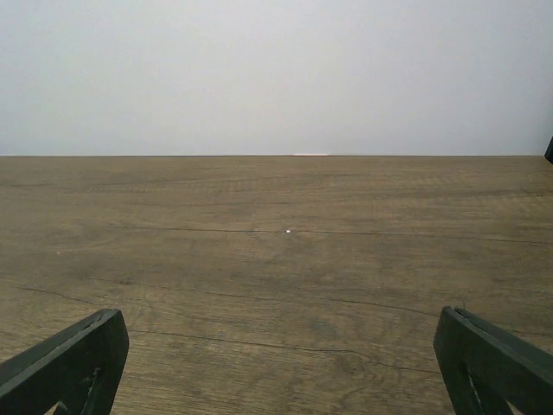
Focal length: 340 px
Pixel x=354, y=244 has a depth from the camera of 30.5 cm.
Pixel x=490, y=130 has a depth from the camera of 45.0 cm.
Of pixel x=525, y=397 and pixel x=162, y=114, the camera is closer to pixel x=525, y=397.
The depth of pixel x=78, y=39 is 44.9 cm.
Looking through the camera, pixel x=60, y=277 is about 29.3 cm away.
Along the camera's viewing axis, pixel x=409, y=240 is 30.4 cm out.
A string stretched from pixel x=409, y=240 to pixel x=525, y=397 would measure 25.2 cm.
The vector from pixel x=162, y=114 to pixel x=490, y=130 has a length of 45.9 cm.
